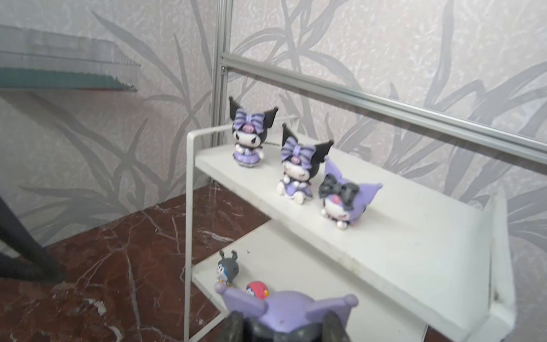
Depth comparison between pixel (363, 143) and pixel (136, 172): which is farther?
pixel (136, 172)

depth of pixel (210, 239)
67.4 centimeters

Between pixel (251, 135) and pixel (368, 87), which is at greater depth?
pixel (368, 87)

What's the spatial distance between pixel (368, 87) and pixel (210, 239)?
51.9 centimeters

